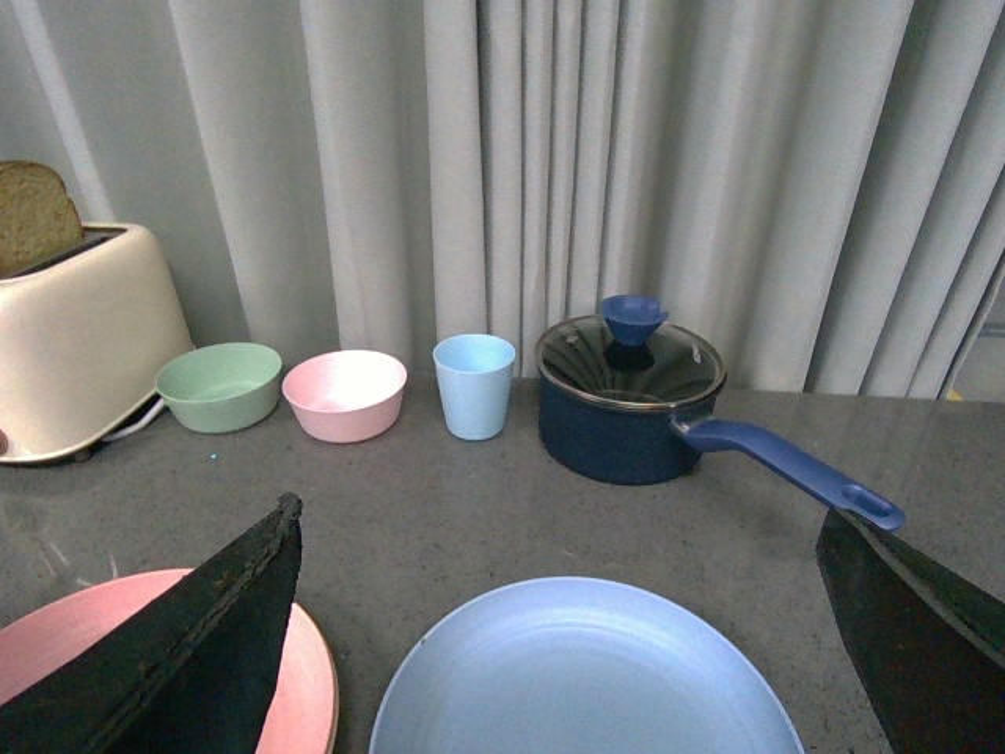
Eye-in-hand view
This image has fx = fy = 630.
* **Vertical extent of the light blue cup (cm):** 8.0
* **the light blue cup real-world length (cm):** 10.5
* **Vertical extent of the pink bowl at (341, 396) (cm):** 4.3
